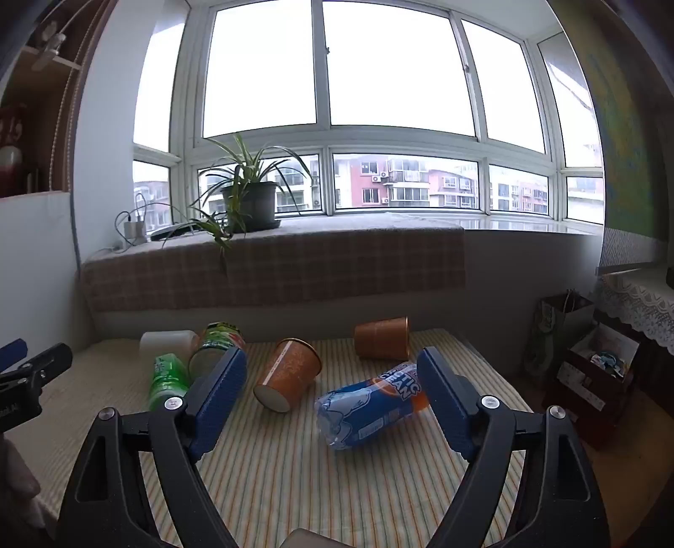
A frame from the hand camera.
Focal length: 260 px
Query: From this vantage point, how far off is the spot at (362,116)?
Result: about 111.1 centimeters
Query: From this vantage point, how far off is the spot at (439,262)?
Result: about 50.0 centimeters
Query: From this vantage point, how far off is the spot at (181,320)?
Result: about 49.1 centimeters
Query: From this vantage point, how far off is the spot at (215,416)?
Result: about 7.5 centimeters
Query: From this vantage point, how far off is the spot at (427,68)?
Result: about 103.8 centimeters
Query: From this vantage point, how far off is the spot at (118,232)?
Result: about 57.3 centimeters
